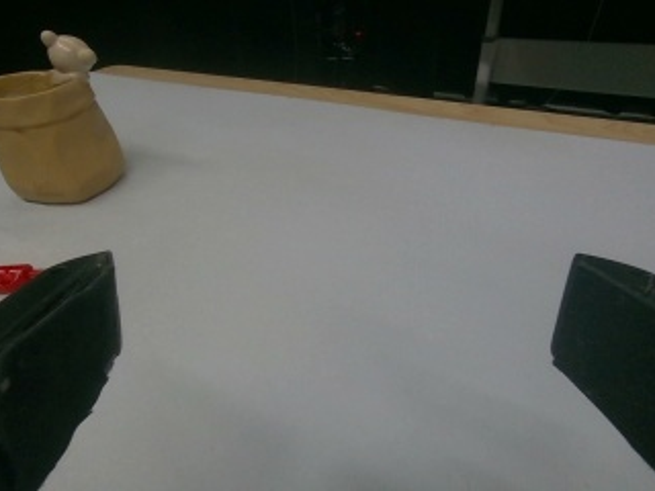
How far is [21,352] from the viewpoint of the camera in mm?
57

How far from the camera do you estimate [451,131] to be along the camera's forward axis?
1.239ft

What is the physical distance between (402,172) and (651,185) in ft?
0.51

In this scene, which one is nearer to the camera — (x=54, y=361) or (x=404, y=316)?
(x=54, y=361)

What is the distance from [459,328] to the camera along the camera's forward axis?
20.6 centimetres

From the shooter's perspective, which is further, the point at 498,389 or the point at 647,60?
the point at 647,60

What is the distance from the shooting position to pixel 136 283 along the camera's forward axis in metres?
0.23

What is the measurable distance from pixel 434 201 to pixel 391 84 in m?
1.76

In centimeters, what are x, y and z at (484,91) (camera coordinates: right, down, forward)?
(56.0, -55.7, 164.9)

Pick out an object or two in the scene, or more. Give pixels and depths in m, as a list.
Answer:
- tan bag-shaped cup (48, 131): 0.274 m

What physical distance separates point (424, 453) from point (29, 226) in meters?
0.28

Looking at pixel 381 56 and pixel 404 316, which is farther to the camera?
pixel 381 56

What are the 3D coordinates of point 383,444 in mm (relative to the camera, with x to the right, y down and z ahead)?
(20, 72, 162)

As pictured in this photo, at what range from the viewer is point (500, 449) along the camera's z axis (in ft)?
0.53

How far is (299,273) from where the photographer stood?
23.8 centimetres

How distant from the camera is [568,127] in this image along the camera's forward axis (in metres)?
0.42

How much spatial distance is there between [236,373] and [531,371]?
0.12 metres

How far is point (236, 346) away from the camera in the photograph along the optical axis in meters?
0.20
